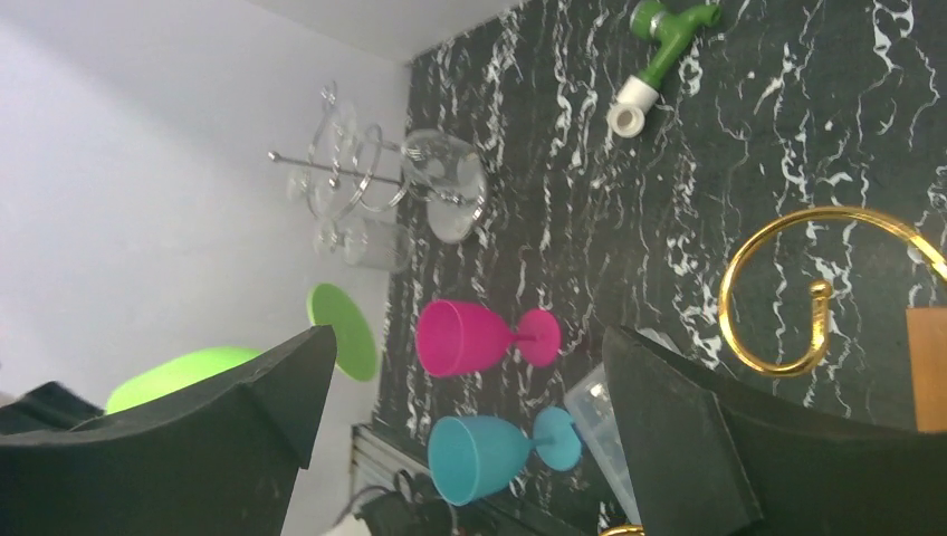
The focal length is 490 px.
Determine whether the blue cup at (478, 447) is within 7 inches of the end-effector fingertips. Answer yes or no.
No.
If the hand keeps moving straight where it points, how far until the fingertips are level with the pink goblet at (465, 337)?
7.5 inches.
Give the horizontal offset in the image from the fingertips to the pink goblet at (465, 337).
0.2 inches left.
